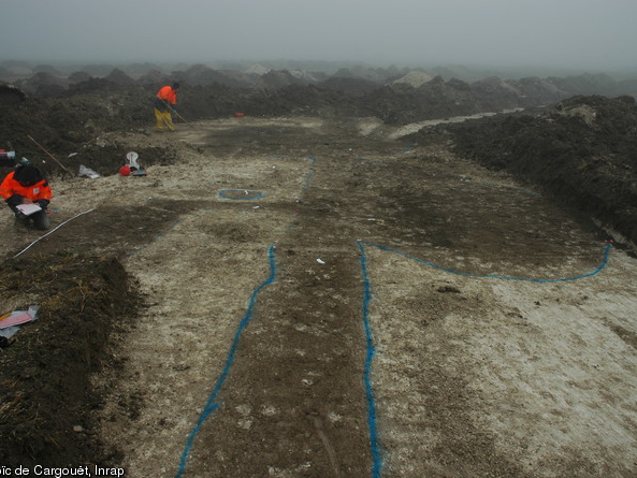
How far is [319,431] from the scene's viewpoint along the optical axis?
3707 millimetres

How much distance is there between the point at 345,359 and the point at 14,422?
3146 mm

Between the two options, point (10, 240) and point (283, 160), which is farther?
point (283, 160)

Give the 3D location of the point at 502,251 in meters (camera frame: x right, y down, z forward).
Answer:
(3.56, 0.25, 7.42)

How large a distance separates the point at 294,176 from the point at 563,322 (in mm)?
8074

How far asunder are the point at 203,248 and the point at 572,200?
9116mm

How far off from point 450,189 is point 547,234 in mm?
3209

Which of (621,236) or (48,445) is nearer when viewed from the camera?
(48,445)

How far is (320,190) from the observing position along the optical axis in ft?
34.7

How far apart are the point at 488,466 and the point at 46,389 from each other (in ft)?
13.2

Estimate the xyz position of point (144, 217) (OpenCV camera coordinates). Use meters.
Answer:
(-3.78, -0.47, 8.41)

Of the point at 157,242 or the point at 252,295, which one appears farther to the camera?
the point at 157,242

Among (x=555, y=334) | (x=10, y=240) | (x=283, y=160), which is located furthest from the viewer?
(x=283, y=160)

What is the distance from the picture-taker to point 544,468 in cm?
346

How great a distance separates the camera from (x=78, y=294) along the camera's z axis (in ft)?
15.3

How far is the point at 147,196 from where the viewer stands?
381 inches

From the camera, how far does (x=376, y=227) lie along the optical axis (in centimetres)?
838

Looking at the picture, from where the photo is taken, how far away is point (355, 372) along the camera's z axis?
445 cm

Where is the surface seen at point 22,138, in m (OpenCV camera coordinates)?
(-8.88, -3.03, 11.65)

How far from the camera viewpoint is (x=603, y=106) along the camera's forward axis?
14.4 m

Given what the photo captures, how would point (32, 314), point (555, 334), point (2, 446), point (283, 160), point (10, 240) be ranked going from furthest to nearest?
point (283, 160) > point (10, 240) > point (555, 334) > point (32, 314) > point (2, 446)

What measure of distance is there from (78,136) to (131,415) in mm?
12470

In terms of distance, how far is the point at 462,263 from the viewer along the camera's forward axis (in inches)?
273
